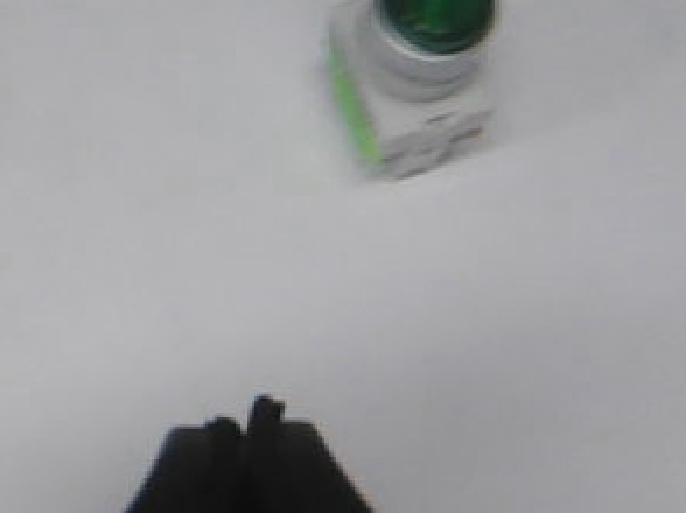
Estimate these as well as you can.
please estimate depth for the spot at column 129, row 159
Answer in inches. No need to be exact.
Roughly 12 in
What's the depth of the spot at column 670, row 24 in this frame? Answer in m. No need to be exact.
Roughly 0.34 m
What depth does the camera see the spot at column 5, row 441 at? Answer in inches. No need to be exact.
Roughly 11 in
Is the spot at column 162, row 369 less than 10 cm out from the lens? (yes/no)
No
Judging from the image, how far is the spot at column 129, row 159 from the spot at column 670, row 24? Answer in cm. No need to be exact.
Roughly 16 cm
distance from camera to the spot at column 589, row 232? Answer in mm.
Roughly 320 mm
